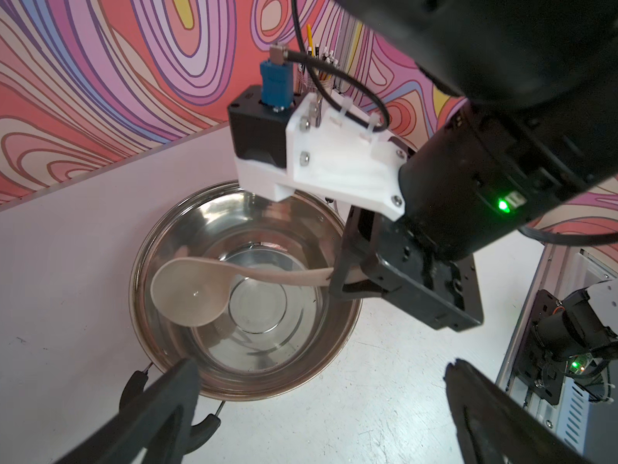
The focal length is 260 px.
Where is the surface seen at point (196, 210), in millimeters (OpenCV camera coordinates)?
(-148, -27, 353)

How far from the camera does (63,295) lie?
0.372 m

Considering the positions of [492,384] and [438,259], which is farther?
[438,259]

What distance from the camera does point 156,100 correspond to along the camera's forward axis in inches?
20.54

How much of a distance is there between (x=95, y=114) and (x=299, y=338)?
494 mm

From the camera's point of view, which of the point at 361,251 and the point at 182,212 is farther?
the point at 182,212

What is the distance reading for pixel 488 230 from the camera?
0.112 metres

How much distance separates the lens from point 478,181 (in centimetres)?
10.3

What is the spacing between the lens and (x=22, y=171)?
440mm

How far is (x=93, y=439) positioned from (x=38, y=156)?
56.4 cm

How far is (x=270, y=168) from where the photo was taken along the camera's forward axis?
5.22 inches

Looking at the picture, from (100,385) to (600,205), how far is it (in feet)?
3.024

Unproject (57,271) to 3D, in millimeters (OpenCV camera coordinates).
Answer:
(-353, 52, 387)

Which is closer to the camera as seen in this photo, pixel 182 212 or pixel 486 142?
pixel 486 142

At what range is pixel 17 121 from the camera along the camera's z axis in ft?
1.321

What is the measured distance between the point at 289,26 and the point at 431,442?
0.810 m

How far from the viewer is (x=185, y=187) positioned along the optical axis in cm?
50.4

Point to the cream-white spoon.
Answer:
(192, 289)
